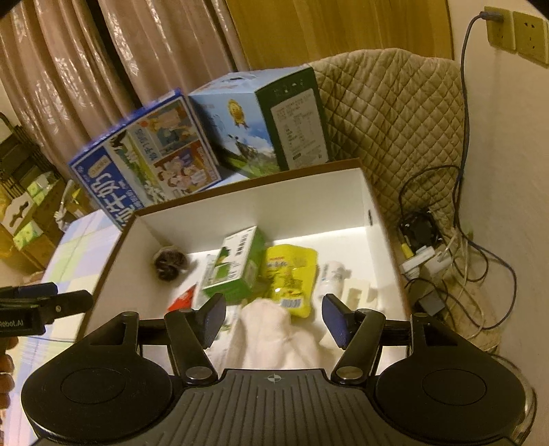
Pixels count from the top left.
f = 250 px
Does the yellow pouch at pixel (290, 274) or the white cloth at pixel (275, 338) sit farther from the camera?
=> yellow pouch
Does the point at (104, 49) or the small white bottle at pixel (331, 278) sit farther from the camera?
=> point at (104, 49)
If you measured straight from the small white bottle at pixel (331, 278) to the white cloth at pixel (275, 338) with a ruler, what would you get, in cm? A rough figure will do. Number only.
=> 11
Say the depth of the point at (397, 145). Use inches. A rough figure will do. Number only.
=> 21
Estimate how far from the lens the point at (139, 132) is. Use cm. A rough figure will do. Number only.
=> 42
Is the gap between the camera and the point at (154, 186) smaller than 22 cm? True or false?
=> false
